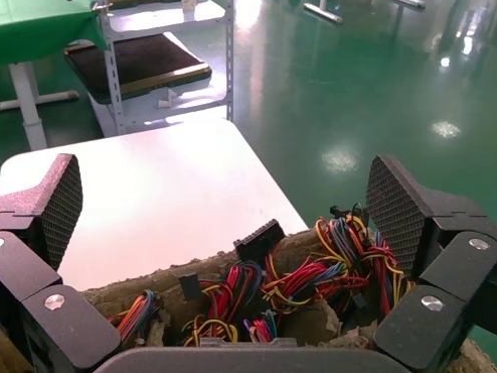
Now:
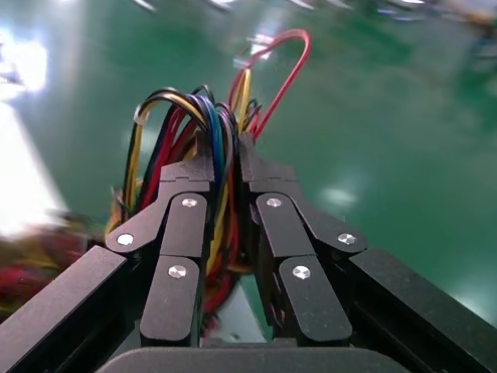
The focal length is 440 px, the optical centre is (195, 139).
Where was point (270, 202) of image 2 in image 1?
on the gripper
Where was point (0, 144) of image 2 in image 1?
[235, 158]
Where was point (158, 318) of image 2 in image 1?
on the gripper
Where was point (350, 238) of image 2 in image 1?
on the gripper
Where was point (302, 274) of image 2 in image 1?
on the gripper
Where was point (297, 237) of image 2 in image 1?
on the gripper
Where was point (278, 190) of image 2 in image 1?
on the gripper
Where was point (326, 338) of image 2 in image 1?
on the gripper
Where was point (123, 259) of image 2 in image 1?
on the gripper
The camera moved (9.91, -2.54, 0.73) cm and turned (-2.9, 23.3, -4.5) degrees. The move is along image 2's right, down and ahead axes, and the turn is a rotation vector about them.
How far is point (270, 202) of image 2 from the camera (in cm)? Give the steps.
In image 1: it moves with the camera, so can't triangulate
Depth: about 11.2 cm
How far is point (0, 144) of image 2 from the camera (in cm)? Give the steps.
In image 1: (235, 158)
Lens distortion: small
Corrected for the turn = (235, 158) rotated by (2.9, -23.3, 4.5) degrees = (51, 132)
Parallax in x = 51 - 0 = 51 px
Pixels from centre = 51 - 195 = -144 px
Depth = (focal length * move right - pixels from centre * move ahead) / parallax = (440 * 9.91 - (-144) * 0.73) / 51 = (4360.4 - (-105.12)) / 51 = 4465.52 / 51 = 87.6 cm
